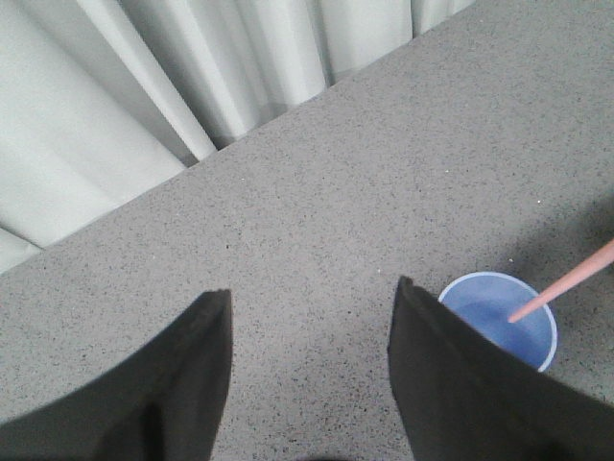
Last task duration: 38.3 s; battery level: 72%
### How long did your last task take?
38.3 seconds

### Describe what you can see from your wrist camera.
I'm looking down at a speckled grey surface with white, curtain-like folds along the upper left. A blue cup is at the lower right, with a thin pink stick reaching over it from the right edge. Part of my dark gripper shows at the bottom.

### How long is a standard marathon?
About 42.2 kilometres

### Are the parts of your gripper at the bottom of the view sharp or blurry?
They look blurry, while the surface behind them is sharper.

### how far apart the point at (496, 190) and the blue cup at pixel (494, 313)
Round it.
The actual distance between the point at (496, 190) and the blue cup at pixel (494, 313) is close to 16 cm.

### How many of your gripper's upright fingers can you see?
Two

